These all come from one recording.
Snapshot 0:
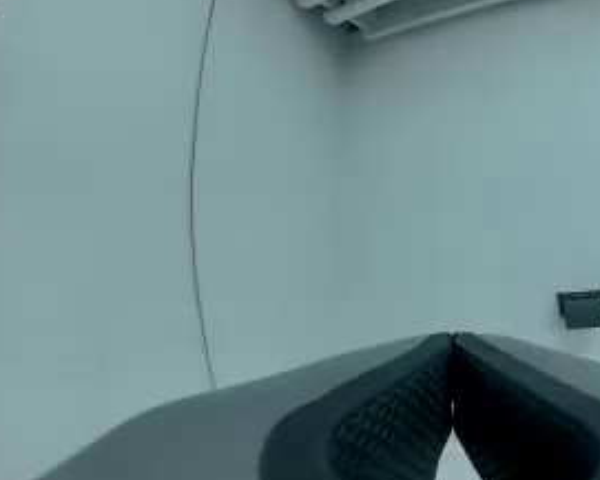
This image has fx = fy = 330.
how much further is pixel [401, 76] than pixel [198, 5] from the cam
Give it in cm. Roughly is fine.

40 centimetres

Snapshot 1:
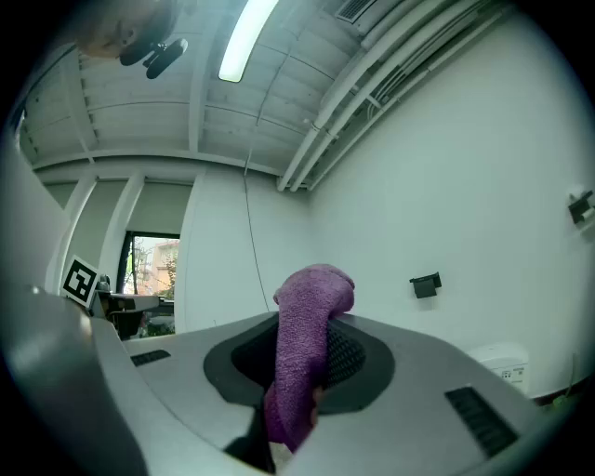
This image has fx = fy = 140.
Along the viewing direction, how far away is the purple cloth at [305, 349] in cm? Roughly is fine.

7 centimetres

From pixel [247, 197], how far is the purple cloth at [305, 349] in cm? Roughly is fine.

183 centimetres

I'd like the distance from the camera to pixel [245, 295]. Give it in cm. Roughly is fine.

126 centimetres

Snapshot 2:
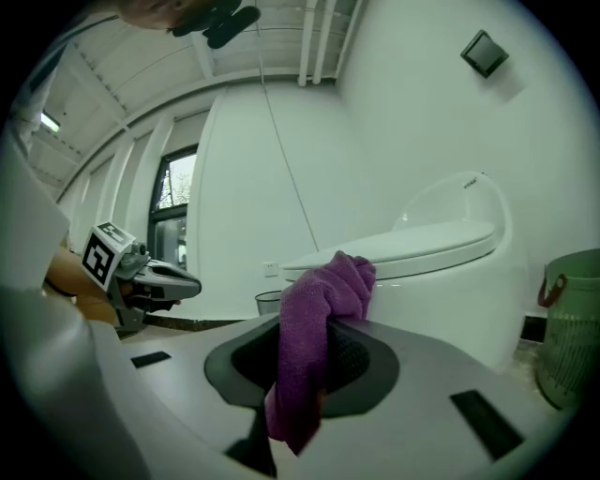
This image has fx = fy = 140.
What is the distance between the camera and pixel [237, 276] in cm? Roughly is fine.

90 centimetres

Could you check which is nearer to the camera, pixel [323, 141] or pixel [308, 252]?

pixel [308, 252]

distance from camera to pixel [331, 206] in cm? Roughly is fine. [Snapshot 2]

102 centimetres

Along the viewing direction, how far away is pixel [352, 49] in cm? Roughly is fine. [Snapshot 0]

187 centimetres

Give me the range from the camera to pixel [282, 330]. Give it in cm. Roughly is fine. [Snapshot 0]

148 centimetres

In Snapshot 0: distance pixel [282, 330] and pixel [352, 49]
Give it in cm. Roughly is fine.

162 centimetres

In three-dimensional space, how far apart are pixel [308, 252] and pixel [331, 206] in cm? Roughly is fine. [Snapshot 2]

38 centimetres

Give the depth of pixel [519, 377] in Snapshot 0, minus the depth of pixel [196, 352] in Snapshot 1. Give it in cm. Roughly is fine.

3 centimetres

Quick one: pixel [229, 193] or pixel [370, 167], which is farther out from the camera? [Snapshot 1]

pixel [229, 193]

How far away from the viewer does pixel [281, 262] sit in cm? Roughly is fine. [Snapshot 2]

94 centimetres

